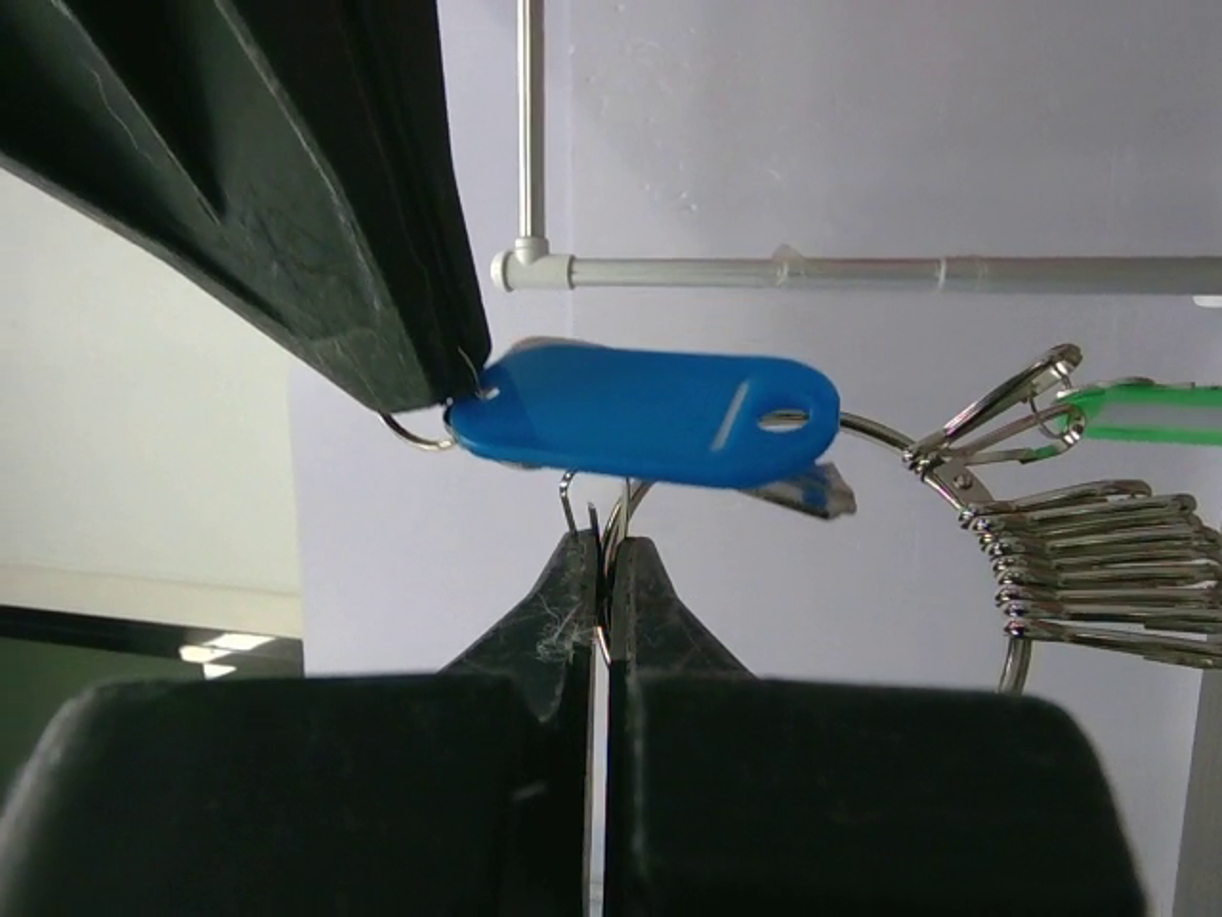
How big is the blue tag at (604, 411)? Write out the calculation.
Real size: about 4.6 cm
Endpoints: (465, 401), (837, 429)
Apparent size = sqrt((837 - 465)^2 + (429 - 401)^2) = 373 px
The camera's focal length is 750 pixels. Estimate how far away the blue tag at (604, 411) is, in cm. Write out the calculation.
Depth = focal length * real size / apparent size = 750 * 4.6 / 373 = 9.2 cm
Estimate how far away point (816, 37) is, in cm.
66.5
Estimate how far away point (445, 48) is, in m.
0.756
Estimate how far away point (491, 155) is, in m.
0.762
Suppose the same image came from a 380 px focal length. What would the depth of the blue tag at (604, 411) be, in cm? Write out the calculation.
Depth = focal length * real size / apparent size = 380 * 4.6 / 373 = 4.7 cm
